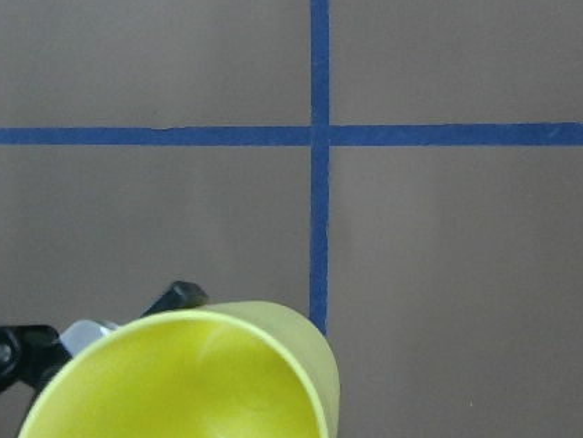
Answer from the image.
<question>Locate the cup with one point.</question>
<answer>174,420</answer>
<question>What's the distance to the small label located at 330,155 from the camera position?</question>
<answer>I can't see the small label here.</answer>
